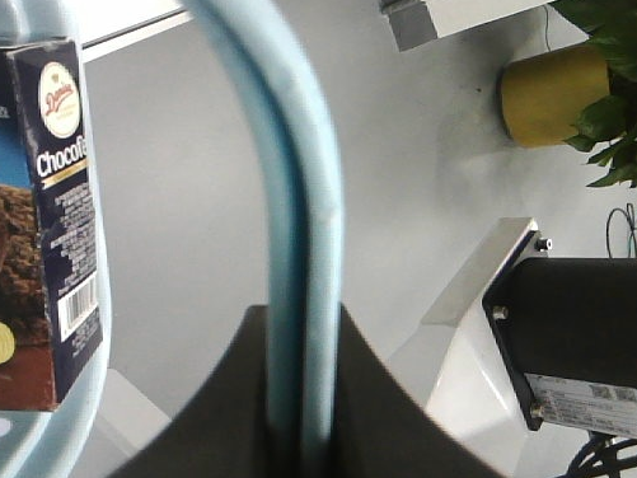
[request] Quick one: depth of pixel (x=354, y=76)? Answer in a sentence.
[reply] From where the picture was taken, pixel (x=354, y=76) is about 1445 mm away.
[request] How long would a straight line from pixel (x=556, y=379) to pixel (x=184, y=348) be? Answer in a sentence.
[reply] The Euclidean distance from pixel (x=556, y=379) to pixel (x=184, y=348) measures 832 mm.
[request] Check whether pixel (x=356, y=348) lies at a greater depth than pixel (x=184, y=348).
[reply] No.
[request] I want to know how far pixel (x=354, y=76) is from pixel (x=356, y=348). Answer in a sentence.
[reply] The vector from pixel (x=354, y=76) to pixel (x=356, y=348) has a length of 1394 mm.
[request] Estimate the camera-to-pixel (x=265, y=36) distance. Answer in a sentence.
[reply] The depth of pixel (x=265, y=36) is 77 mm.
